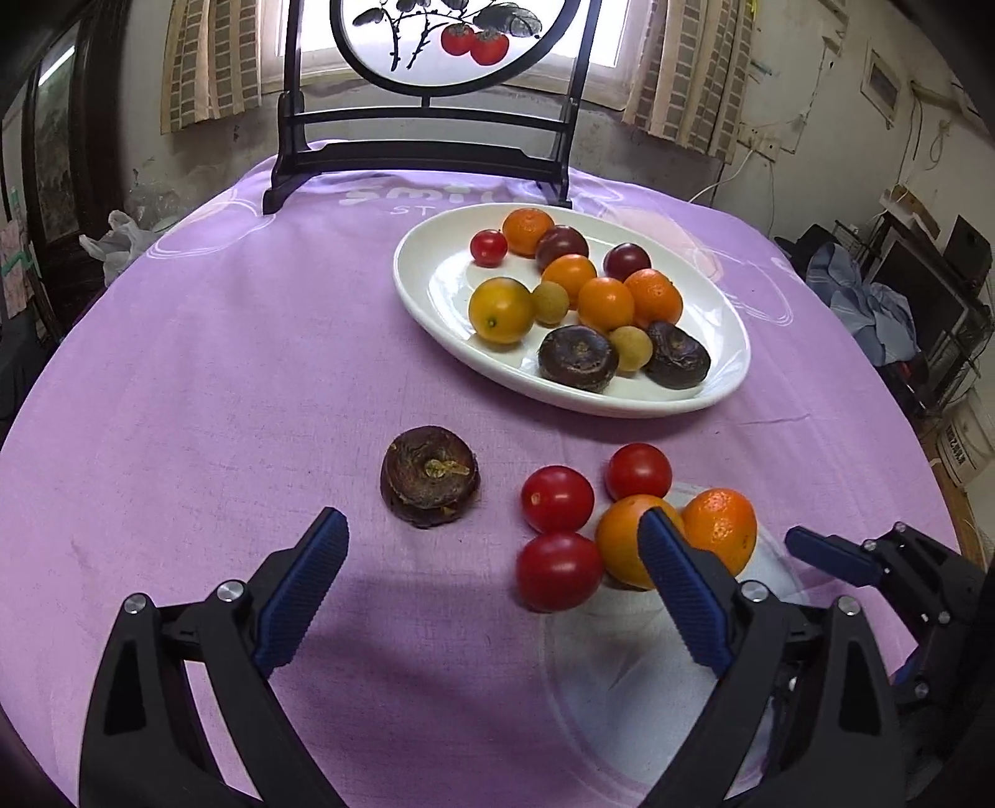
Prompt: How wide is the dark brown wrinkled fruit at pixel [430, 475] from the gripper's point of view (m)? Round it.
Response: roughly 0.04 m

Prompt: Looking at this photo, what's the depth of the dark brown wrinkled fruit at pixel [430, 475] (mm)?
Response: roughly 149 mm

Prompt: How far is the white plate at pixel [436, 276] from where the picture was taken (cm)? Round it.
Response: roughly 26 cm

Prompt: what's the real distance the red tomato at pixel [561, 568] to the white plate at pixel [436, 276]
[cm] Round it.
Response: roughly 21 cm

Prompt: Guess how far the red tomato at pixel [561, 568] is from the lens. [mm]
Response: roughly 122 mm

